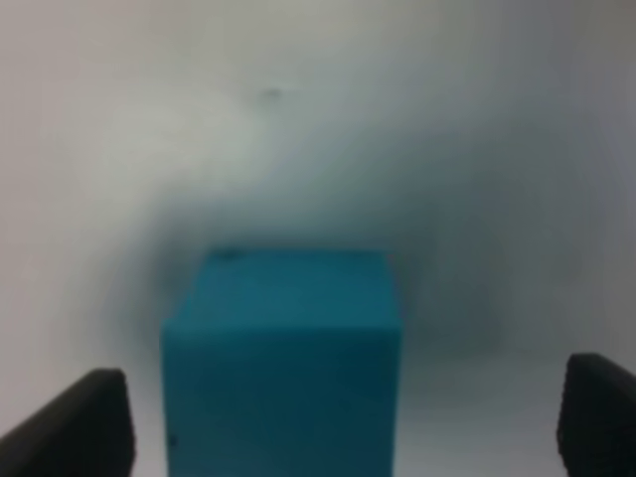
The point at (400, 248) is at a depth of 0.13 meters.
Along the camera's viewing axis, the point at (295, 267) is 0.12 meters out.
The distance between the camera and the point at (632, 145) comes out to 0.12 meters.
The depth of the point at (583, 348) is 0.13 meters.
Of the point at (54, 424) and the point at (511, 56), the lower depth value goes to the point at (54, 424).
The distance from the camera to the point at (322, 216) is 0.13 meters.
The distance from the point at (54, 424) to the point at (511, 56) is 0.11 meters.
